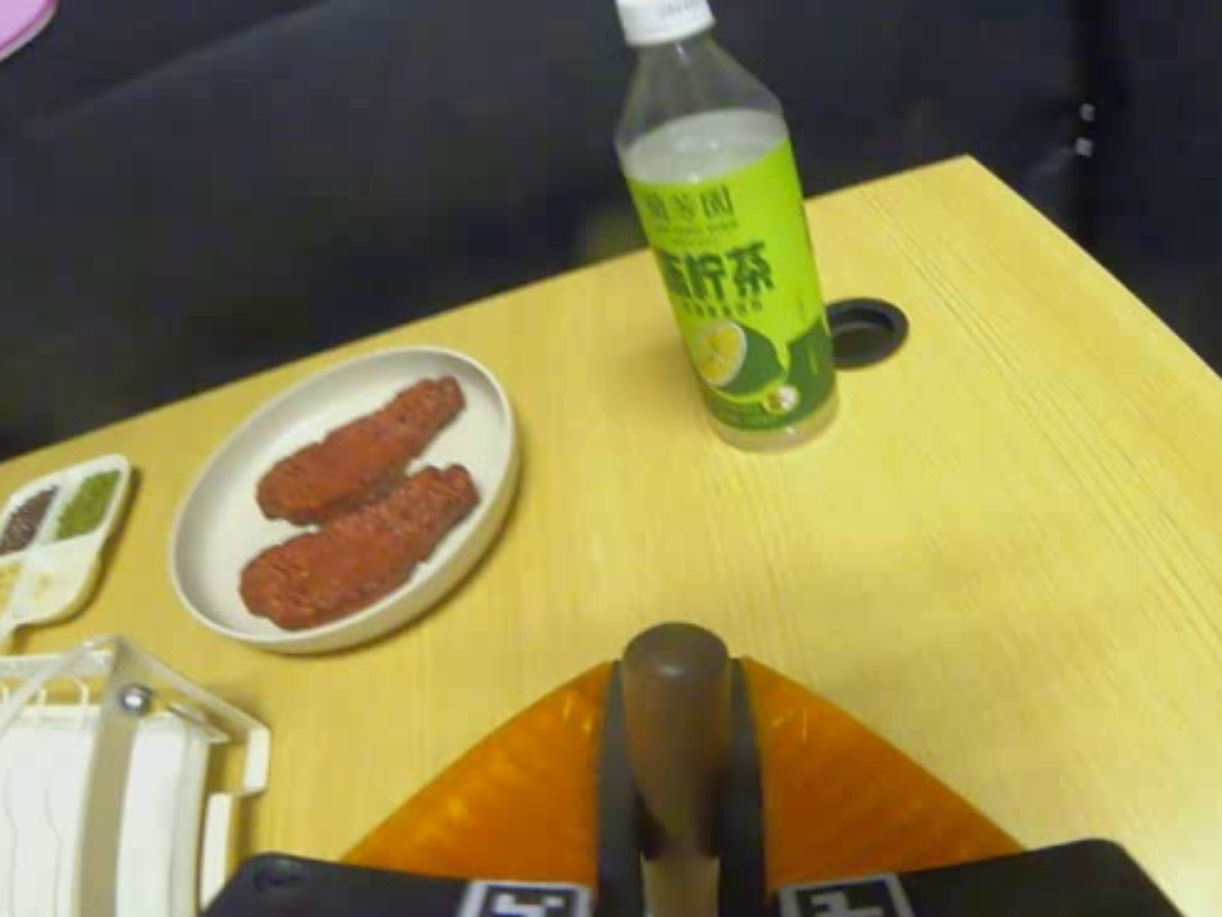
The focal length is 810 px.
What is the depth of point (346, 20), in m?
0.467
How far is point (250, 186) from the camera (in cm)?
50.7
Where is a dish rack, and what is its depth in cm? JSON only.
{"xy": [102, 812], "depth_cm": 16.0}
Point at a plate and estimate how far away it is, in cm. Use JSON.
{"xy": [222, 528], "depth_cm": 36.4}
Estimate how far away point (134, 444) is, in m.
0.467
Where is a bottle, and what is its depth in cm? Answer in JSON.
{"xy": [703, 146], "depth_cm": 25.1}
